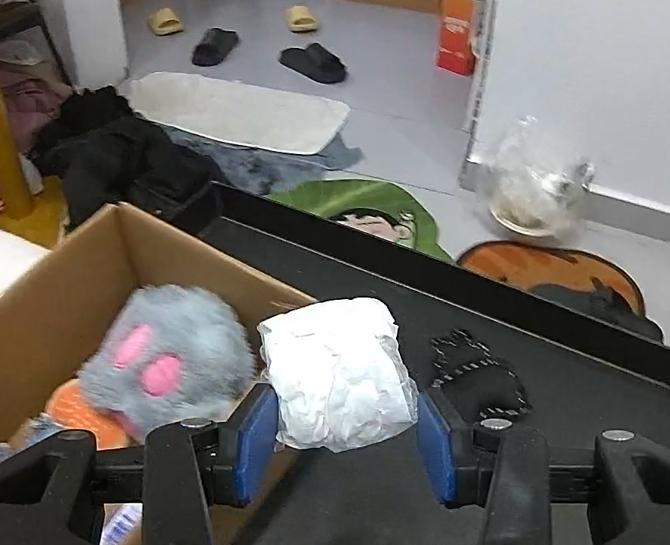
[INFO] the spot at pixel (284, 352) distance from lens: 141 mm.
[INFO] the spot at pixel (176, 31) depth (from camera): 1920 mm.
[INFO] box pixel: (29, 324)
